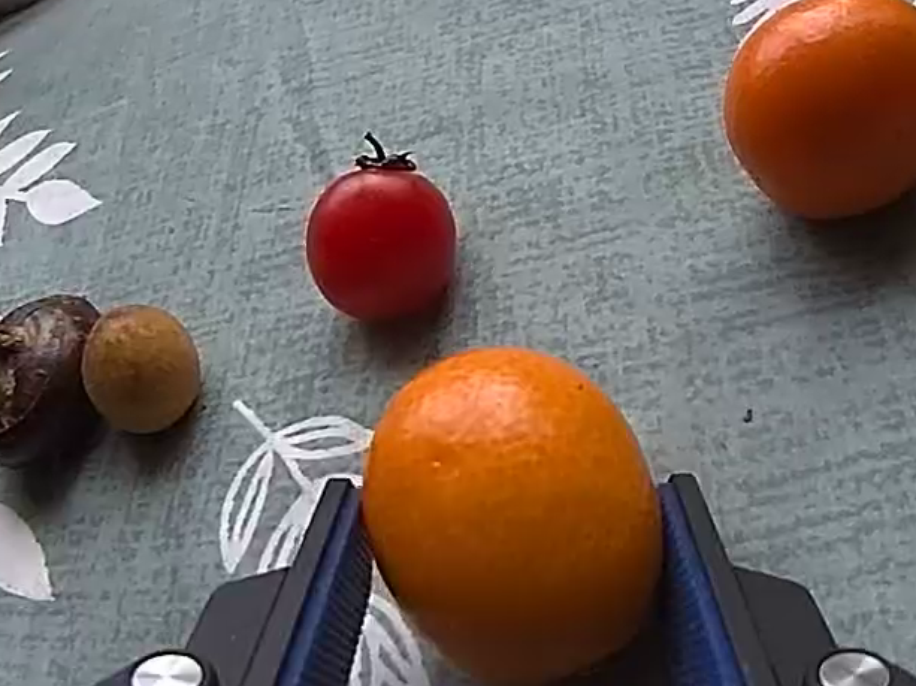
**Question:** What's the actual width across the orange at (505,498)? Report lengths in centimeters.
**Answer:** 3.5

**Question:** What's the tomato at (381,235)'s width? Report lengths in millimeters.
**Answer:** 30

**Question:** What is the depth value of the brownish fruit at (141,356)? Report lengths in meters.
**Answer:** 0.170

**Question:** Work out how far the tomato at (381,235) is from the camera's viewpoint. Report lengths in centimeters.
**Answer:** 16.6

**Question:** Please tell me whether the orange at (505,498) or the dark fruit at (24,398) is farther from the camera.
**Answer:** dark fruit

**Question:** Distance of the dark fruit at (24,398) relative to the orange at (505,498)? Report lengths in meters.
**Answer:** 0.126

